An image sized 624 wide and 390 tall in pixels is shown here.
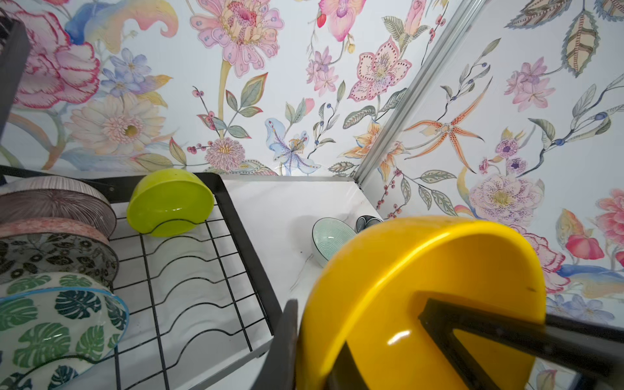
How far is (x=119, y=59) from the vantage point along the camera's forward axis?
1.119 ft

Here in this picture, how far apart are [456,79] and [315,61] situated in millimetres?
370

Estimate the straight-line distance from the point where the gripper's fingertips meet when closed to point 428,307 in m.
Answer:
0.075

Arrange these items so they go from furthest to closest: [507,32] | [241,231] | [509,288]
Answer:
1. [507,32]
2. [241,231]
3. [509,288]

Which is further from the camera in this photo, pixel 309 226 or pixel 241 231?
pixel 309 226

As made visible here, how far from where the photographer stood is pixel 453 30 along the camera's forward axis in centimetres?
53.4

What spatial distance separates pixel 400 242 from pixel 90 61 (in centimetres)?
48.3

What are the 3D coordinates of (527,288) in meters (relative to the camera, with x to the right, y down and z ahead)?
(0.098, 0.041, 0.098)

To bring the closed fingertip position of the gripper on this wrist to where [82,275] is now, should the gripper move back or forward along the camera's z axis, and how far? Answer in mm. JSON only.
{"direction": "forward", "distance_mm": 102}

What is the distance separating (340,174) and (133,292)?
620 millimetres

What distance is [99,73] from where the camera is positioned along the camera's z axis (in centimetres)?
34.2

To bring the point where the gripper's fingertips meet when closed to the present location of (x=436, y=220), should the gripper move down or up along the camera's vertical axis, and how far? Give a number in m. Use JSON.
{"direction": "up", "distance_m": 0.041}

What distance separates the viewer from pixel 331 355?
6.2cm

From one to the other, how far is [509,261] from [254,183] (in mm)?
498

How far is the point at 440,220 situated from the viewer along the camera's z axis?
0.256ft

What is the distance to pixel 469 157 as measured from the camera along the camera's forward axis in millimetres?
534

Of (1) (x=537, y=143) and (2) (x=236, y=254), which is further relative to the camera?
(1) (x=537, y=143)

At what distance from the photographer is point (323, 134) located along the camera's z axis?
2.045 ft

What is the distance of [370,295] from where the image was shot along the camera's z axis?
6.3 centimetres

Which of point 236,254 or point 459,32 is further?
point 459,32

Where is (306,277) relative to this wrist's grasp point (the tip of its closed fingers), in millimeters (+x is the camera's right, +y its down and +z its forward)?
(-4, 104, 319)

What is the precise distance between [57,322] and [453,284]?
1.180 ft

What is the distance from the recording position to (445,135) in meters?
0.579

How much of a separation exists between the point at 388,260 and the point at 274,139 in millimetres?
535

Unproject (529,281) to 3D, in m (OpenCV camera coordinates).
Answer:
(0.097, 0.038, 0.096)

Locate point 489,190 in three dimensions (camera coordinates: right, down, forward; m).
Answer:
(0.415, 0.001, 0.502)

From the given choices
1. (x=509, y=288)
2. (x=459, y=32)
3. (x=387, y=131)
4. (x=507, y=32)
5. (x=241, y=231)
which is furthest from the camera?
(x=387, y=131)
